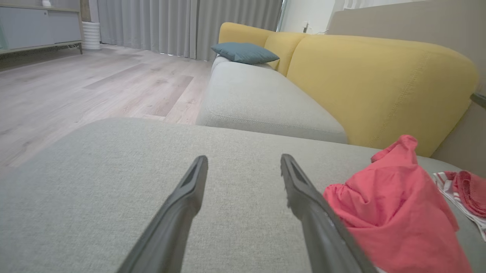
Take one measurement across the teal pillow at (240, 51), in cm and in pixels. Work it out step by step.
Actual size ≈ 63.7 cm
Endpoints: (211, 46), (278, 59)
Size in pixels = sqrt((278 - 211)^2 + (59 - 46)^2) = 68 px
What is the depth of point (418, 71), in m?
0.53
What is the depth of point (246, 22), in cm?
321.7
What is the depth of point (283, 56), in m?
1.65
